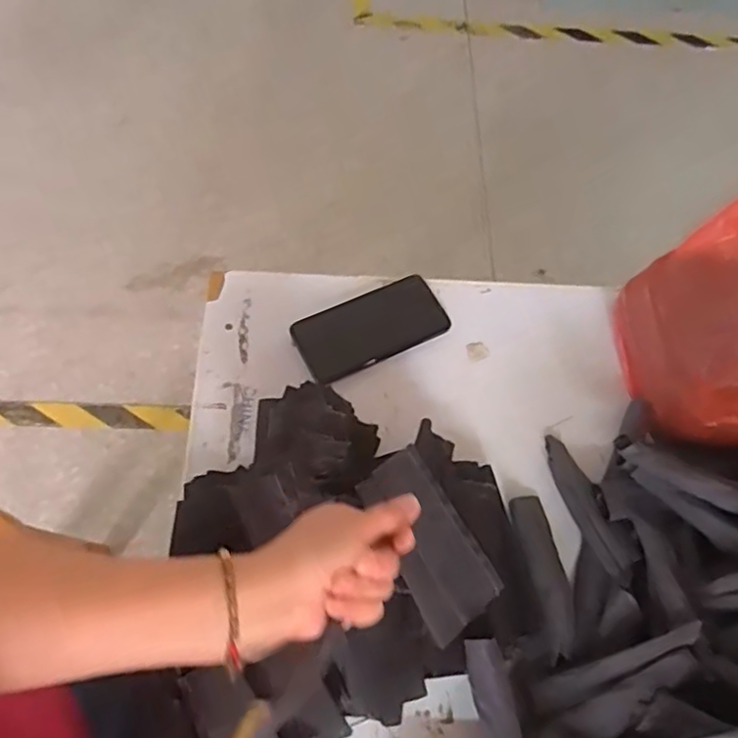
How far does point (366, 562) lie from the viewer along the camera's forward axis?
43.3 centimetres

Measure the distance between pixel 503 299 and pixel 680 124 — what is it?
1.838 m

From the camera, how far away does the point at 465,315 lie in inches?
29.58

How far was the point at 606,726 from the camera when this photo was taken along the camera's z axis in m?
0.525

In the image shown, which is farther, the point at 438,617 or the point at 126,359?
the point at 126,359

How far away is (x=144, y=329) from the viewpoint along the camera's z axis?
1588mm

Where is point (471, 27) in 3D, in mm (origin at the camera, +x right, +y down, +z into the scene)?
(331, -1111, 2162)

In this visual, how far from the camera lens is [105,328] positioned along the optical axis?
1573 millimetres

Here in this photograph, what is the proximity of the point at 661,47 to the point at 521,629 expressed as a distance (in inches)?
86.49

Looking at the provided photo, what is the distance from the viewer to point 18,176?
1.796 m

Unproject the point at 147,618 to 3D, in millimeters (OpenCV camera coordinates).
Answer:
(-121, 135, 360)

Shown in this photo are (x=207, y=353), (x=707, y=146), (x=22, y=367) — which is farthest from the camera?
(x=707, y=146)

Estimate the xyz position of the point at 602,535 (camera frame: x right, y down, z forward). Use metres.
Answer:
(0.215, 0.154, 0.619)

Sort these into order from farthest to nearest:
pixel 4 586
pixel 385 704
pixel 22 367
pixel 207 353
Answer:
pixel 22 367 > pixel 207 353 > pixel 385 704 > pixel 4 586

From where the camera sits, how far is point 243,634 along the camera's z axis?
0.385 m

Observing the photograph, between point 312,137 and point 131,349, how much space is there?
78.9 cm

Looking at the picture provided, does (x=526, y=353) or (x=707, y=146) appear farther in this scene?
(x=707, y=146)

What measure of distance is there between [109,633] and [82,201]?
1.652 meters

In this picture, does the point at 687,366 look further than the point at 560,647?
Yes

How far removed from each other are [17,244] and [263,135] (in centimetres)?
71.4

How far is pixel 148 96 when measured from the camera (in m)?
1.916

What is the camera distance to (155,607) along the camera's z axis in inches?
14.30

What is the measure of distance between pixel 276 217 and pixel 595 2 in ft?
4.888
